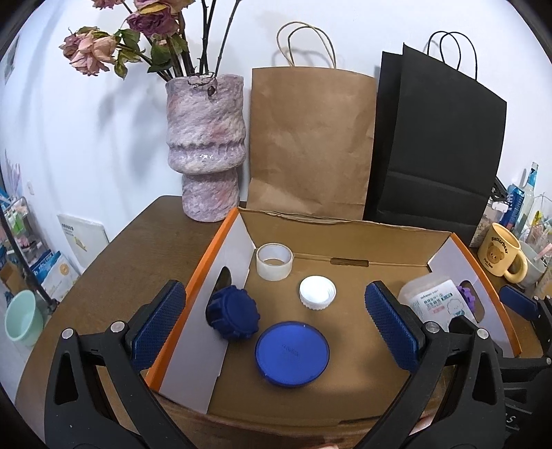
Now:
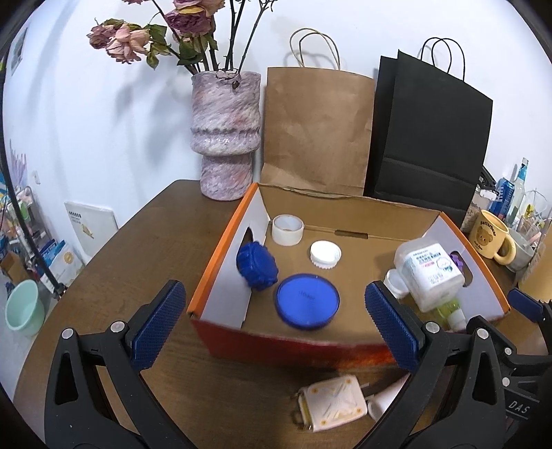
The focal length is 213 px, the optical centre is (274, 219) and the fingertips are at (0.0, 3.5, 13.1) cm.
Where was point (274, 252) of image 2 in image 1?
[256, 293]
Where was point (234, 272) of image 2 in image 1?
[205, 325]
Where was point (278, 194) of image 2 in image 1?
[263, 220]
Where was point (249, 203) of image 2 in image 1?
[228, 233]
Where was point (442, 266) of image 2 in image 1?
[453, 310]
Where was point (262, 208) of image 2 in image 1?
[245, 235]
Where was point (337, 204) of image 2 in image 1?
[333, 230]
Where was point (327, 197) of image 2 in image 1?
[321, 222]
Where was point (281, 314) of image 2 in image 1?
[261, 371]
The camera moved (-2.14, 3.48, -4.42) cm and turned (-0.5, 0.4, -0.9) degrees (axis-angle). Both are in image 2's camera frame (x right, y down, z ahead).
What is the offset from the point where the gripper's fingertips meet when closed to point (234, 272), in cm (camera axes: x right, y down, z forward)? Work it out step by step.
Match in image 1: (205, 325)
Lens distortion: too large to triangulate
Estimated depth ≈ 19.2 cm
Right of the camera ≈ -3.7 cm
Down from the camera ≈ 4.9 cm
Offset = (right, down, depth) − fingertips = (-3.7, 4.9, 19.2) − (0.0, 3.5, 13.1) = (-3.7, 1.4, 6.1) cm
Would the fingertips close on that exact spot? no
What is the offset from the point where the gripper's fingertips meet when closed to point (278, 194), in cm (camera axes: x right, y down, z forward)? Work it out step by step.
Match in image 1: (263, 220)
Lens distortion: small
Without the rotation = (263, 220) rotated by (0.5, -0.4, 0.9) degrees = (262, 218)
Parallax in y = 218 − 194 = 24 px
Pixels from centre = 218 − 219 = -1 px
Depth = (focal length × move down − pixels from centre × move ahead) ÷ parallax = (213 × 3.48 − (-1) × (-4.42)) ÷ 24 = (741.24 − 4.42) ÷ 24 = 736.82 ÷ 24 = 30.7 cm
Right of the camera = (x − centre x) × depth ÷ focal length = (278 − 274) × 30.7 ÷ 213 = 0.6 cm
Down from the camera = (y − centre y) × depth ÷ focal length = (194 − 219) × 30.7 ÷ 213 = -3.6 cm
Offset = (right, down, depth) − fingertips = (0.6, -3.6, 30.7) − (0.0, 3.5, 13.1) = (0.6, -7.1, 17.6) cm
Would the fingertips close on that exact spot? no
